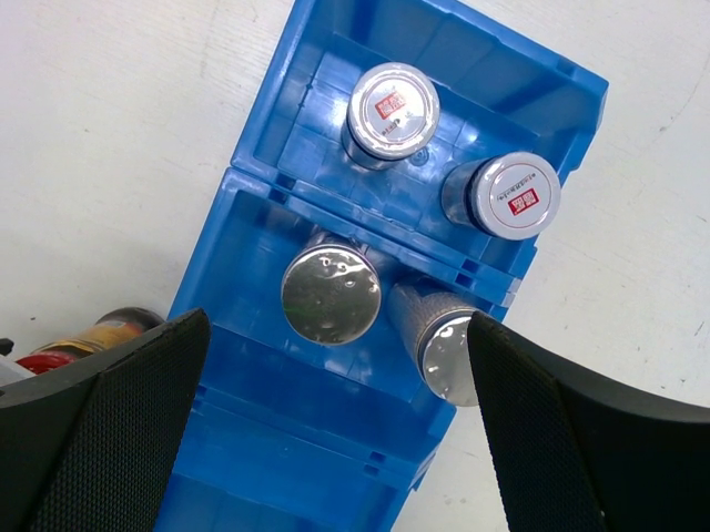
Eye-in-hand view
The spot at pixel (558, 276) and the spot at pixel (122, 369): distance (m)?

0.403m

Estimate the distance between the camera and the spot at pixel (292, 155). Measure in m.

0.376m

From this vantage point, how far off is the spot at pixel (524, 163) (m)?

0.297m

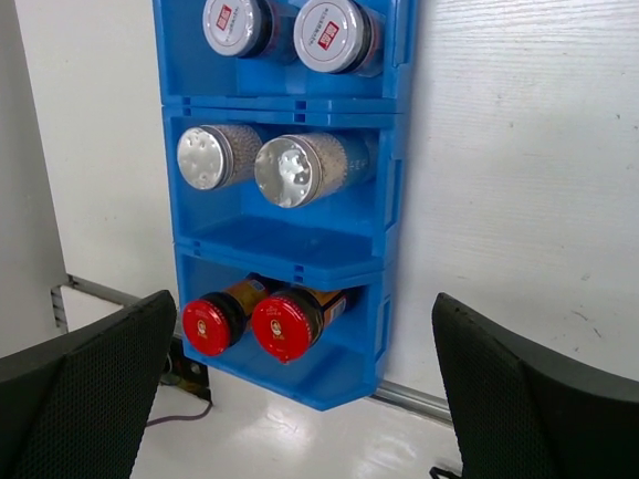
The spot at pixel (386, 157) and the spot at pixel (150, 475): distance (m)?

0.869m

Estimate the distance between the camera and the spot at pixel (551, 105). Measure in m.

0.378m

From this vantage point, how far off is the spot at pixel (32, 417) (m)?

0.076m

